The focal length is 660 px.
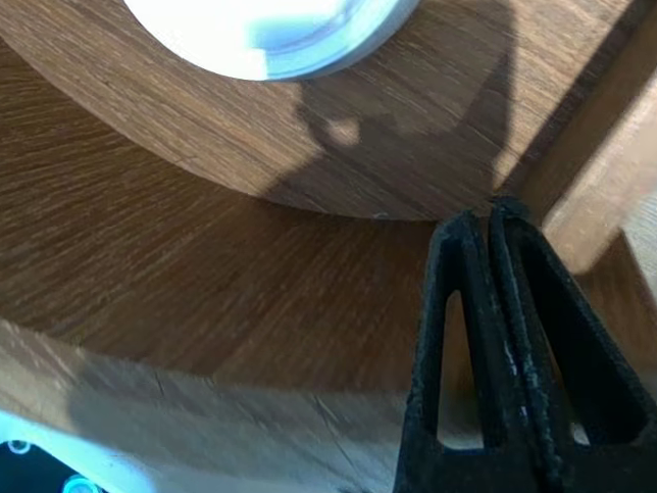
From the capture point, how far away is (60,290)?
14.3cm

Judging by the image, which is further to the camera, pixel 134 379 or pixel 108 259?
pixel 108 259

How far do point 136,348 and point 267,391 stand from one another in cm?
2.8

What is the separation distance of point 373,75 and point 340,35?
5.9 cm

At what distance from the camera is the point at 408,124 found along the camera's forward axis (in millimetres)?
199

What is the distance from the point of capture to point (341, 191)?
0.697ft

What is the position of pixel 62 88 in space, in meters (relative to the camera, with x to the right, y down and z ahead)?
(-0.090, -0.054, 0.228)

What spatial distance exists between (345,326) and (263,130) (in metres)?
0.092

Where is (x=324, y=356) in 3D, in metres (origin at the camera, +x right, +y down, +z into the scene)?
(0.000, 0.021, 0.130)

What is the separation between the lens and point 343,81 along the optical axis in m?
0.200

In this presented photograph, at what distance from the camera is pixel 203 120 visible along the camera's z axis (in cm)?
21.8

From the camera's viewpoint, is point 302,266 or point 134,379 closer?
point 134,379

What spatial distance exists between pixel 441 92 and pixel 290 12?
6.7 cm

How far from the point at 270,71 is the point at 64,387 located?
77mm

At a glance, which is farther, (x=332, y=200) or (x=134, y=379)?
(x=332, y=200)

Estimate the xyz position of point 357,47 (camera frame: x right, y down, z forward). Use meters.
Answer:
(0.007, -0.043, 0.140)

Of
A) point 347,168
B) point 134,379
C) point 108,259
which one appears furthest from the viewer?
point 347,168

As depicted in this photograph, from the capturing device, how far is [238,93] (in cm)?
21.1

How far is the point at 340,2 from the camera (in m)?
0.137

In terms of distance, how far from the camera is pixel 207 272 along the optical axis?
0.164 meters

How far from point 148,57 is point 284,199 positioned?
0.209 feet

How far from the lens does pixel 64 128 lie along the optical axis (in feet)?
0.697

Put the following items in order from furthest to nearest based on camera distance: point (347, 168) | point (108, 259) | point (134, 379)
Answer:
point (347, 168) → point (108, 259) → point (134, 379)
